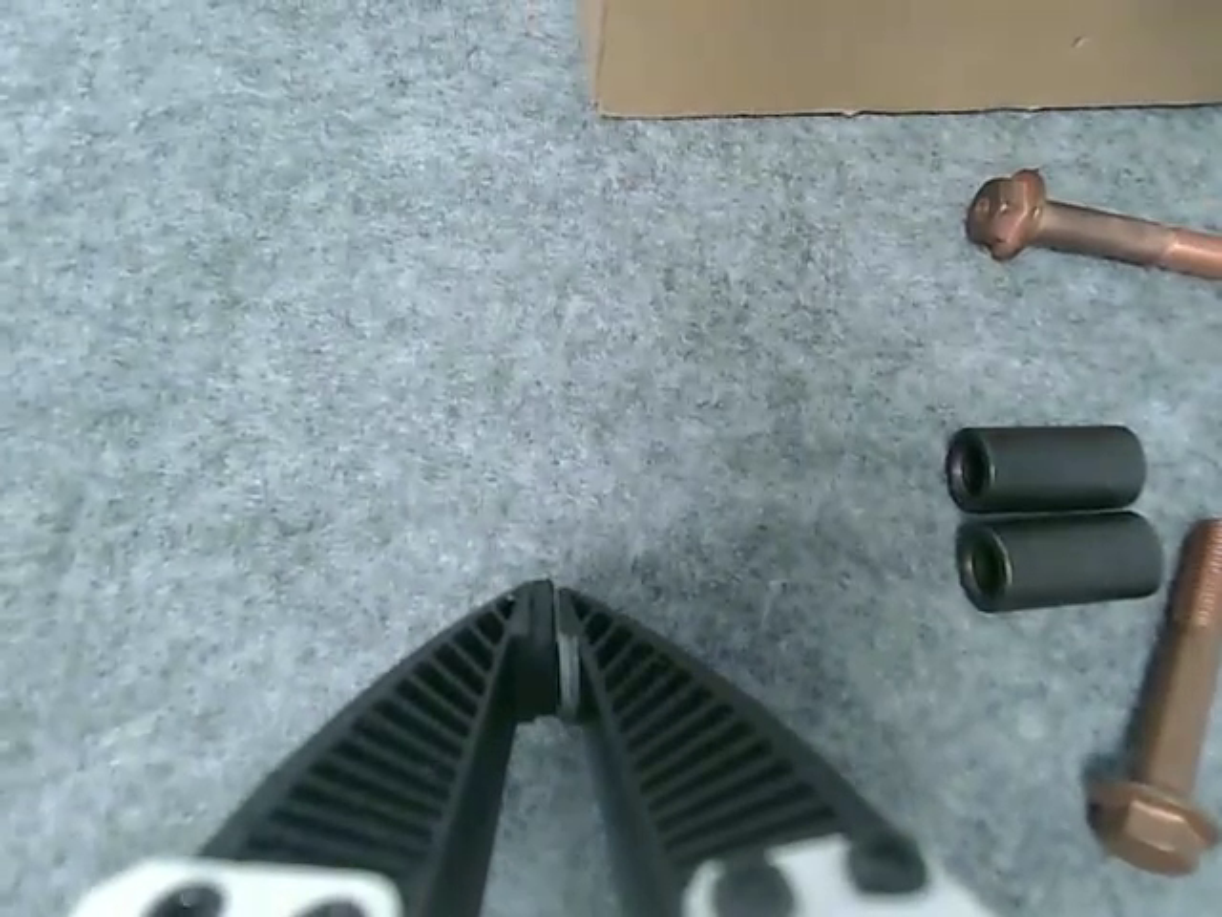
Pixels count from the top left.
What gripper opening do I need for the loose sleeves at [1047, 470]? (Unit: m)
0.017 m

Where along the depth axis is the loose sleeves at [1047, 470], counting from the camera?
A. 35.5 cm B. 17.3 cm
B

